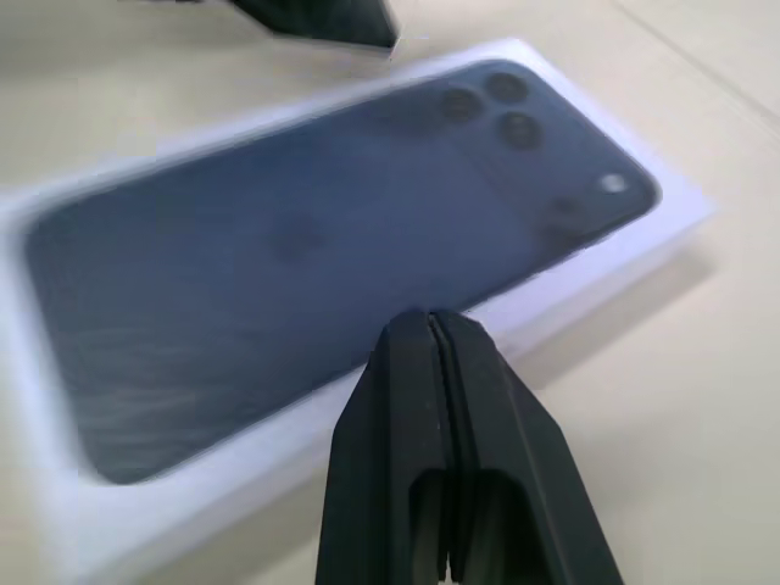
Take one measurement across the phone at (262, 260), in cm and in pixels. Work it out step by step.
True size ≈ 14.8 cm
Edge pixels: (59, 366), (566, 102)
Size in pixels = √((566 - 59)² + (366 - 102)²) = 572 px
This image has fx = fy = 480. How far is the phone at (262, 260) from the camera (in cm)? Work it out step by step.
Depth = focal length × true size / size in pixels = 480 × 14.8 / 572 = 12.4 cm
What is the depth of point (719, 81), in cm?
20.4
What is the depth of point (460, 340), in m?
0.076
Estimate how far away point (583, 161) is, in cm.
13.1
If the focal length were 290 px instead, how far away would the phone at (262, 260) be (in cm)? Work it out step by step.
Depth = focal length × true size / size in pixels = 290 × 14.8 / 572 = 7.5 cm
